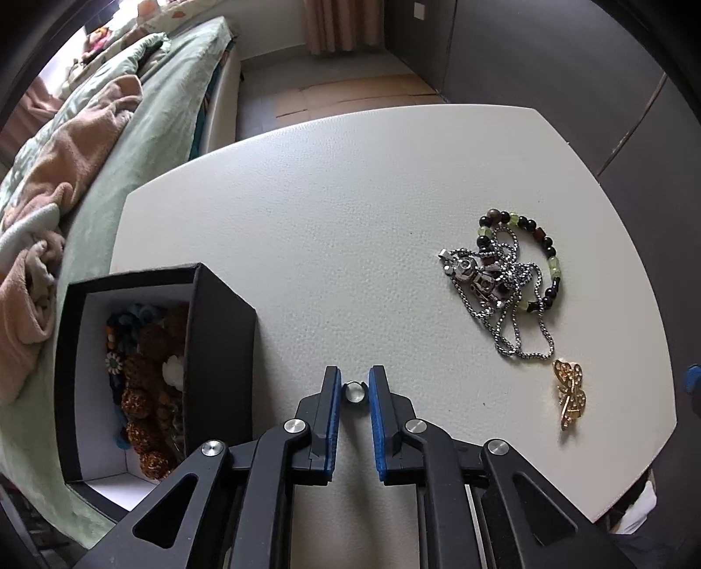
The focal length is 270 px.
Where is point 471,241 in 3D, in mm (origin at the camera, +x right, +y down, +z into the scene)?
(70, -37, 145)

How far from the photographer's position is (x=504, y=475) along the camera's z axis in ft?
0.17

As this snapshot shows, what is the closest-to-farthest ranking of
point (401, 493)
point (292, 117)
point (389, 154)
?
point (401, 493), point (389, 154), point (292, 117)

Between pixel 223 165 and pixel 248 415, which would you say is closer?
pixel 248 415

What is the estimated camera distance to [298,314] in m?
0.14

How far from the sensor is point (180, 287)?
9.7cm

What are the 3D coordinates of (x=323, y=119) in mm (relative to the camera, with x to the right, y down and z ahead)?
(-24, -153, 185)

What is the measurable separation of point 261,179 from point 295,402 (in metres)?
0.15

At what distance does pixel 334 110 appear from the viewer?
0.83 metres

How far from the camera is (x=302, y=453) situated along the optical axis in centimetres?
7.1

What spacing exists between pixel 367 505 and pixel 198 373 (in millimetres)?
100

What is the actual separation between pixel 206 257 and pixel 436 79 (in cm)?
121.2

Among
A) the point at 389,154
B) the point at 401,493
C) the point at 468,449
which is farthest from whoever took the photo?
the point at 389,154

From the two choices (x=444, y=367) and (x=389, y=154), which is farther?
(x=389, y=154)

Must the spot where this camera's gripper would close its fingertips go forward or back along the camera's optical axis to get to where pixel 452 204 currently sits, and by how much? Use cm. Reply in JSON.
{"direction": "forward", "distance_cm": 2.3}

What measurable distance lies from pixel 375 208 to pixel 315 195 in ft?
0.13

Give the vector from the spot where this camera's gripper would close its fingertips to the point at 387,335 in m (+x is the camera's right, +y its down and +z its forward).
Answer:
(0.017, -0.019, 0.002)

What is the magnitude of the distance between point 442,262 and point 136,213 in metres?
0.24

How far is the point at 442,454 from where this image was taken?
65mm

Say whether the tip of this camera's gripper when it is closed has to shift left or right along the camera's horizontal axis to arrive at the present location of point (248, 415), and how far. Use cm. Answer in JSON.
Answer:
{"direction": "left", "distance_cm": 5.0}

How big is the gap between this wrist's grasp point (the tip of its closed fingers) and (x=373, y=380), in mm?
22

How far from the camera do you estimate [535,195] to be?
15.3 centimetres

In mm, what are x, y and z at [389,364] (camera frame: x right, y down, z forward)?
(18, 29, 128)

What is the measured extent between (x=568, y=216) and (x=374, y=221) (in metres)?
0.15

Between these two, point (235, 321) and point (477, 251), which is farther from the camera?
point (477, 251)

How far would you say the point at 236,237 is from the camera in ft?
0.50

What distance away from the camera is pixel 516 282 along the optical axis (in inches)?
5.12
